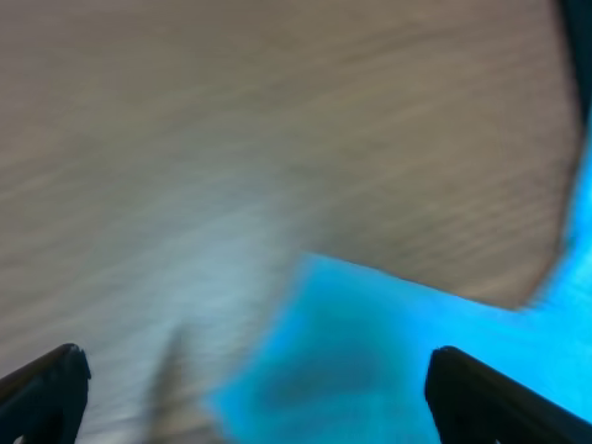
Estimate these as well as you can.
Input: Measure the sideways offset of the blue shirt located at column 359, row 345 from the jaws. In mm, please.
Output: Right by 40 mm.
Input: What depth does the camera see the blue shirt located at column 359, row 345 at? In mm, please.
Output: 157 mm.
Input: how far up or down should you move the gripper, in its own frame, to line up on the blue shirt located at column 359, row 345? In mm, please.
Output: Down by 39 mm.
